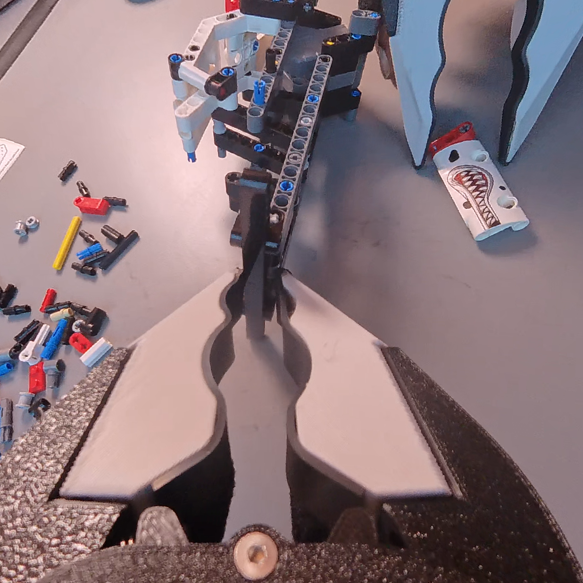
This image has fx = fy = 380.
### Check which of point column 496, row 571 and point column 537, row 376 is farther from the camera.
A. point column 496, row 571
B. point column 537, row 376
B

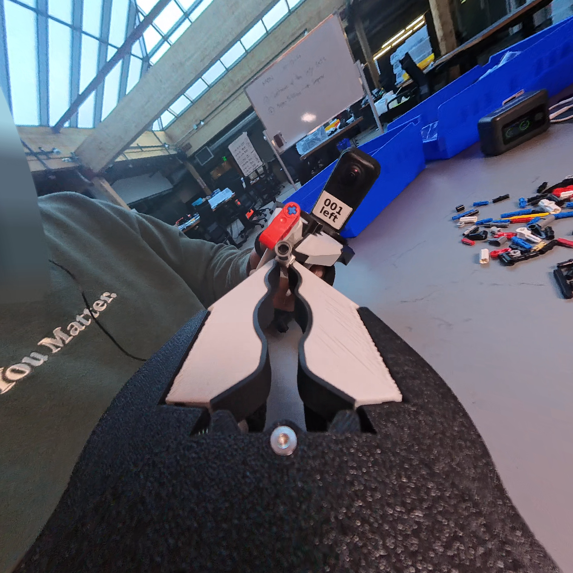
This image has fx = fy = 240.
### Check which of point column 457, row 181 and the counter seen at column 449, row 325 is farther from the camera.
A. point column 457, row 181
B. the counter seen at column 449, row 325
A

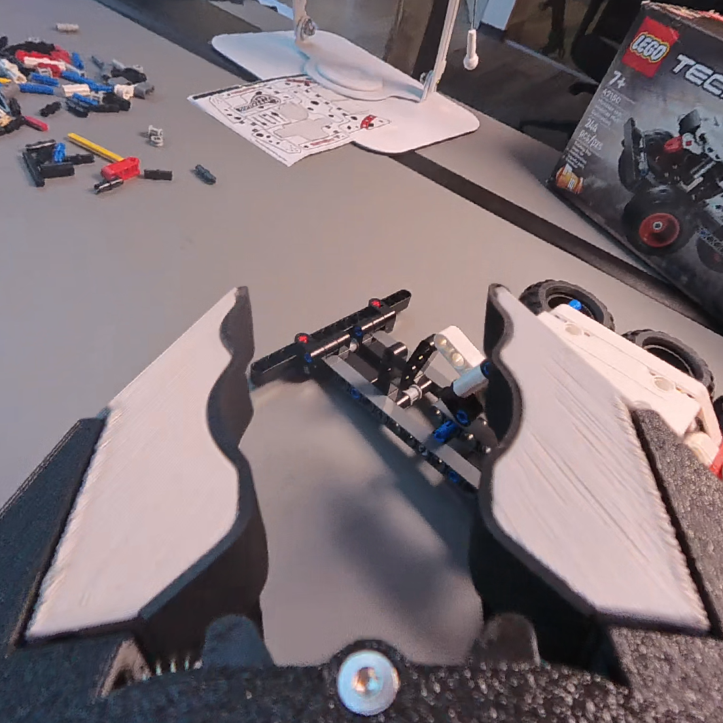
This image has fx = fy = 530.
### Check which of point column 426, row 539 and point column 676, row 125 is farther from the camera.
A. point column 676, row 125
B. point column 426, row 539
A

